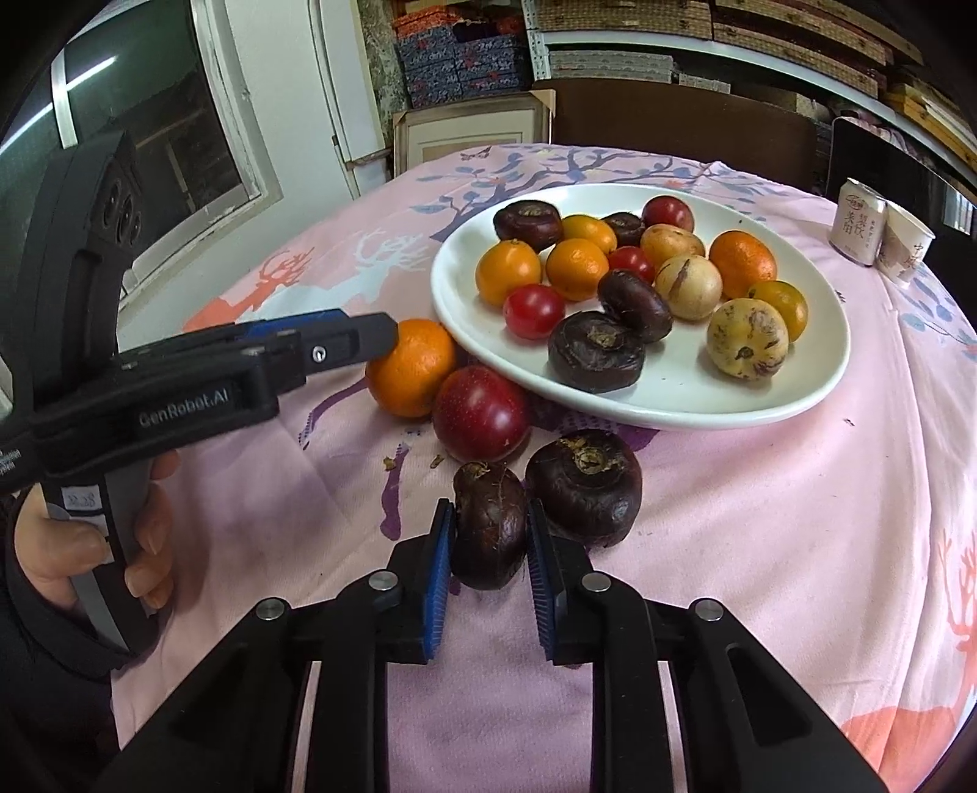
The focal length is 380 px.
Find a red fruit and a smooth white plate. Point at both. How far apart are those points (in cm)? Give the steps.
Red fruit: pixel (480, 416), depth ≈ 13.9 cm
Smooth white plate: pixel (679, 392), depth ≈ 15.7 cm
Gap in the image plane ≈ 9.1 cm
Depth gap = 15.7 − 13.9 = 1.8 cm
Straight-line distance = √(gap in the image plane² + depth gap²) = √(9.1² + 1.8²) = 9.3 cm
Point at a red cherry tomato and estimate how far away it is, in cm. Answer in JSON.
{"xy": [534, 309], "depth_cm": 17.6}
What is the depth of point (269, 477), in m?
0.168
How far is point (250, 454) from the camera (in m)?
0.179
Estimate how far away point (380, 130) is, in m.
1.150
